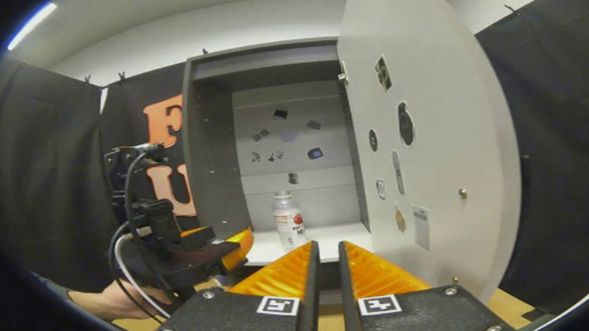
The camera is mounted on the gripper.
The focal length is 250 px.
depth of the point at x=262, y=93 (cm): 82.1
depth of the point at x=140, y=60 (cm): 106.4
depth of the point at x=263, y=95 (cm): 82.1
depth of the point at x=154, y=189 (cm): 93.7
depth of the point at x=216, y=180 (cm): 61.9
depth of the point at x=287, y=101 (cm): 82.4
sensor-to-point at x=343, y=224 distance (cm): 81.4
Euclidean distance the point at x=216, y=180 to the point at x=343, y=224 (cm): 47.3
